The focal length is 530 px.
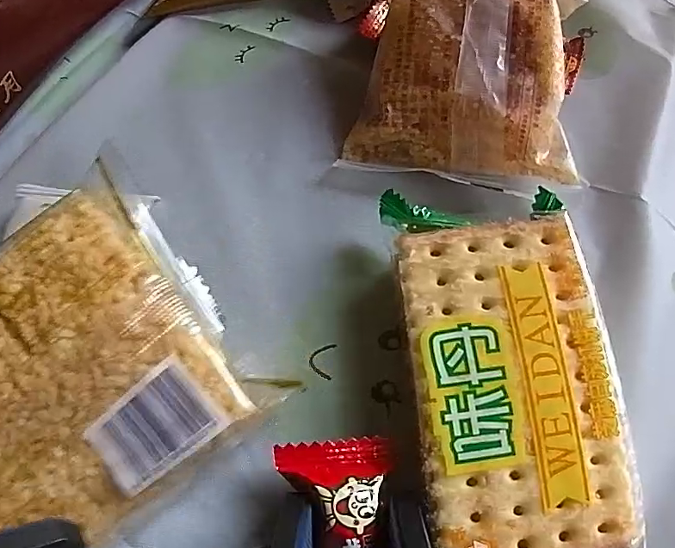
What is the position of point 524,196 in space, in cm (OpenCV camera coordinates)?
(5.7, -2.5, 15.4)

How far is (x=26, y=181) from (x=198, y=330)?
0.116 meters

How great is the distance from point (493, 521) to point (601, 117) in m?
0.147

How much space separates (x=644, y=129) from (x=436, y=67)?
82mm

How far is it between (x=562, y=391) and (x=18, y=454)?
4.85 inches

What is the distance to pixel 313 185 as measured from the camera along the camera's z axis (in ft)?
0.527

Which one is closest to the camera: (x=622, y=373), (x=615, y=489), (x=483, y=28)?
(x=615, y=489)

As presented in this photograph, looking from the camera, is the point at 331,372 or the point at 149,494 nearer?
the point at 149,494

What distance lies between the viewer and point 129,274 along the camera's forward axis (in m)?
0.113

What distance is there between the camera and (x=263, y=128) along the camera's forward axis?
0.174 m

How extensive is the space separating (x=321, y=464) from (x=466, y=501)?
0.033 m

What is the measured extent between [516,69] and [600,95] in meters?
0.053

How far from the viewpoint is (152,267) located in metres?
0.116

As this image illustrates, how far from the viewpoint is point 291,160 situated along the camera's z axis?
0.166 meters

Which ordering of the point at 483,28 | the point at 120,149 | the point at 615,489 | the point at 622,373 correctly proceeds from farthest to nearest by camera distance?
1. the point at 120,149
2. the point at 483,28
3. the point at 622,373
4. the point at 615,489

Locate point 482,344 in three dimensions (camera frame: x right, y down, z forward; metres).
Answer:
(0.033, 0.015, 0.116)

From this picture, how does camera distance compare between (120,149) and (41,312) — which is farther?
(120,149)

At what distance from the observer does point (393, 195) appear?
0.464 feet

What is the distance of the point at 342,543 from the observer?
0.339ft

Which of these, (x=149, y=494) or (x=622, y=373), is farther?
(x=622, y=373)

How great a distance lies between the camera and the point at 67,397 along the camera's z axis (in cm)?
10.2

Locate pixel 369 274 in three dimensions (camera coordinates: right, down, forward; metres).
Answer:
(0.009, 0.000, 0.144)

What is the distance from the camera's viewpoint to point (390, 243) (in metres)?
0.149
